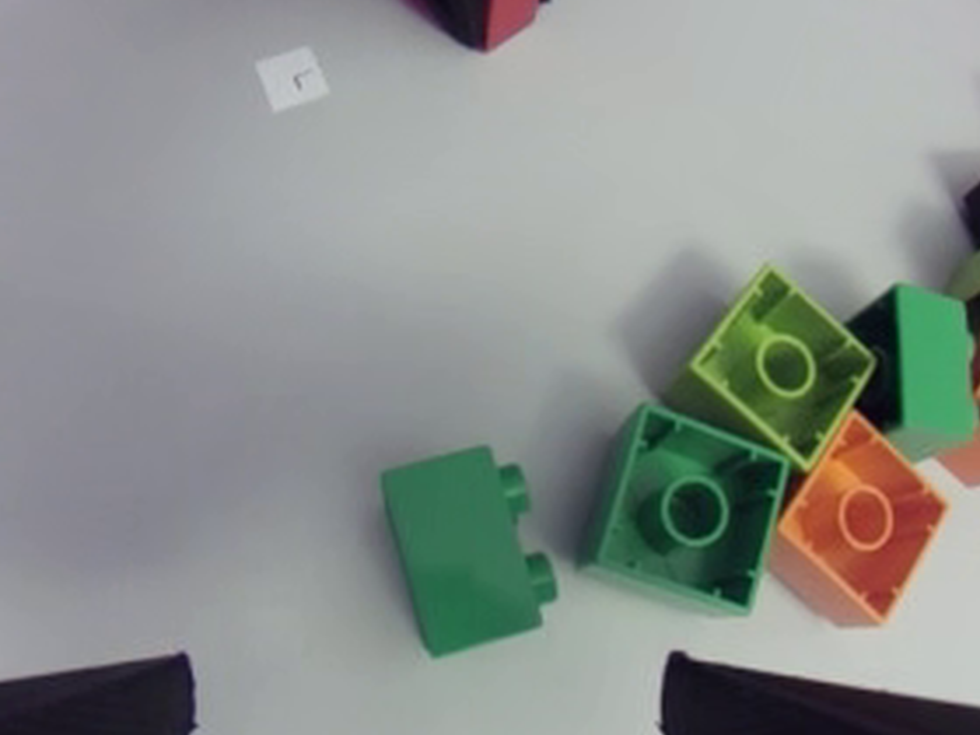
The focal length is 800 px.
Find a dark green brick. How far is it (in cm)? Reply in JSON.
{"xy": [470, 547], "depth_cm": 12.9}
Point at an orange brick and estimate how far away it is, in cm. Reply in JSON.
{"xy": [862, 530], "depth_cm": 14.6}
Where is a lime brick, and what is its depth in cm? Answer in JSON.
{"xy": [782, 355], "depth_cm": 15.2}
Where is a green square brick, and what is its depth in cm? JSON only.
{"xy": [687, 505], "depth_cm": 14.8}
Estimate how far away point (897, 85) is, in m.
0.190
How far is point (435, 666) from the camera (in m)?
0.155
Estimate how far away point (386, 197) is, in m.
0.175
